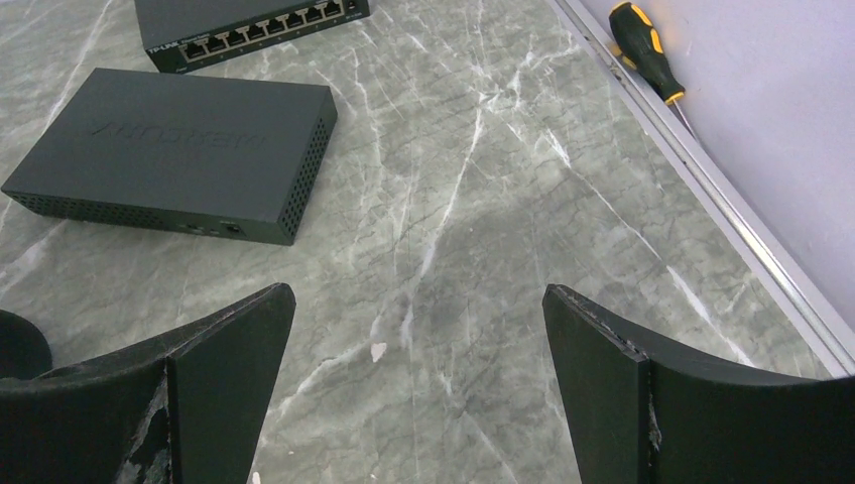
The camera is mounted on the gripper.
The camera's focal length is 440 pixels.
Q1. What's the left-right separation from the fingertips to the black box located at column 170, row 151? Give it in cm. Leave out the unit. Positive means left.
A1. 14.4

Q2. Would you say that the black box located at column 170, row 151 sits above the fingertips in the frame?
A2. yes

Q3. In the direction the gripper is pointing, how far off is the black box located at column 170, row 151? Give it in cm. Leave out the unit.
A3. 11.3

